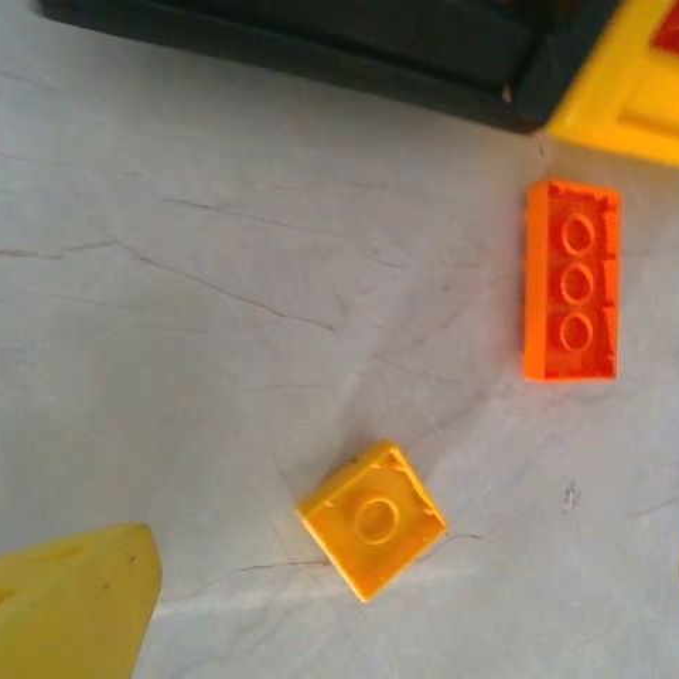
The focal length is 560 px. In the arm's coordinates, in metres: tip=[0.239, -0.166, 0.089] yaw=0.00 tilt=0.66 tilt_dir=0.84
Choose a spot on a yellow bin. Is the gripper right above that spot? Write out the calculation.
Yellow bin: pixel (647, 102)
Where the gripper would land: (301, 471)
Offset right in the picture ≈ 0.084 m
Offset up in the picture ≈ 0.103 m
Picture right, in the arm's axes = (cos(yaw), sin(yaw)) = (cos(0.00), sin(0.00)) = (1.000, 0.000)
Picture up, in the arm's axes = (-sin(yaw), cos(yaw)) = (0.000, 1.000)
Move = offset right · picture right + offset up · picture up = 0.084 · (1.000, 0.000) + 0.103 · (0.000, 1.000) = (0.084, 0.103) m
Goal = tip + move = (0.239, -0.166) + (0.084, 0.103) = (0.323, -0.063) m
Distance to move = √(0.084² + 0.103²) = 0.133 m
Lined up (within 0.02 m)? 0.133 ≥ 0.02, so no
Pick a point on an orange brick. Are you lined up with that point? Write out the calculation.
Orange brick: pixel (572, 218)
Where the gripper would land: (301, 471)
Offset right in the picture ≈ 0.084 m
Offset up in the picture ≈ 0.076 m
Picture right, in the arm's axes = (cos(yaw), sin(yaw)) = (cos(0.00), sin(0.00)) = (1.000, 0.000)
Picture up, in the arm's axes = (-sin(yaw), cos(yaw)) = (0.000, 1.000)
Move = offset right · picture right + offset up · picture up = 0.084 · (1.000, 0.000) + 0.076 · (0.000, 1.000) = (0.084, 0.076) m
Goal = tip + move = (0.239, -0.166) + (0.084, 0.076) = (0.323, -0.090) m
Distance to move = √(0.084² + 0.076²) = 0.113 m
Lined up (within 0.02 m)? 0.113 ≥ 0.02, so no
